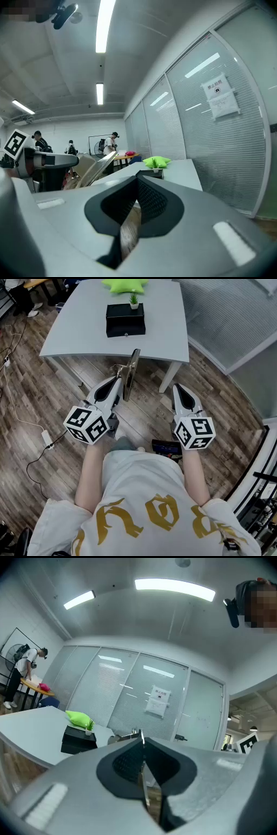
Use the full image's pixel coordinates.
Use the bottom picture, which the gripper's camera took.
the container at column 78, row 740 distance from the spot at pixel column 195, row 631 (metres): 3.1
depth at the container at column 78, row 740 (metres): 0.5
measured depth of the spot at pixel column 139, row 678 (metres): 1.5
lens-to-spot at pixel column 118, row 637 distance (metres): 1.9
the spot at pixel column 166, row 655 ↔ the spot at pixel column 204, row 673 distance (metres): 0.9
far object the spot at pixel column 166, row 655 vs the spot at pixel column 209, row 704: spot at pixel column 166, row 655
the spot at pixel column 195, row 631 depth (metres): 1.6
